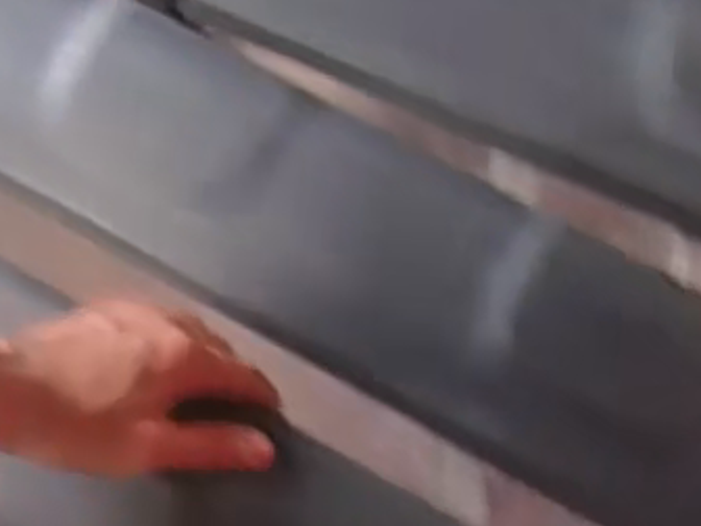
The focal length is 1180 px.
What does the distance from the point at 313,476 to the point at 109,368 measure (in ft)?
0.38

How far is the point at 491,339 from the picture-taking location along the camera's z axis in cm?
62.1

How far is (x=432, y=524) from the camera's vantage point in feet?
1.93

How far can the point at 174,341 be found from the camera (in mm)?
597

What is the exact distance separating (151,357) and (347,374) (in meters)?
0.11

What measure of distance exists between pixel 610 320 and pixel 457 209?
0.332 ft

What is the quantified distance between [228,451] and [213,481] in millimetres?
37

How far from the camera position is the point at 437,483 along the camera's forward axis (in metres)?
0.64

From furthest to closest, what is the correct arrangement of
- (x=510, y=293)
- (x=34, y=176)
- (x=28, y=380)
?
(x=34, y=176) > (x=510, y=293) > (x=28, y=380)

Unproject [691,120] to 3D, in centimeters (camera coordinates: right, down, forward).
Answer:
(18.6, -7.9, 63.3)

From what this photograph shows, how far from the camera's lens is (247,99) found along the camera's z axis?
0.68m

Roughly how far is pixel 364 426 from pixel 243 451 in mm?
75

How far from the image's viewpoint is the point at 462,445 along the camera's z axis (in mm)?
631

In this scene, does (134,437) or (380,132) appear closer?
(134,437)

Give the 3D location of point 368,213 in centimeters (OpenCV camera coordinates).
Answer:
(1.1, -2.6, 64.5)

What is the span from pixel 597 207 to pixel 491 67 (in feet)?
0.32

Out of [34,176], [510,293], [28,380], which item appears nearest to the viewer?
[28,380]

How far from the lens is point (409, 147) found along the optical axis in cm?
66.0

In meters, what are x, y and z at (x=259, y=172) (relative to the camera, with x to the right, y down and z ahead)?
(-0.048, -0.049, 0.668)

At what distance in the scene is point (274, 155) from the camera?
0.67 meters

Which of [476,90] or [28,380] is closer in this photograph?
[28,380]

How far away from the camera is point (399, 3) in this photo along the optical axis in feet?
2.21
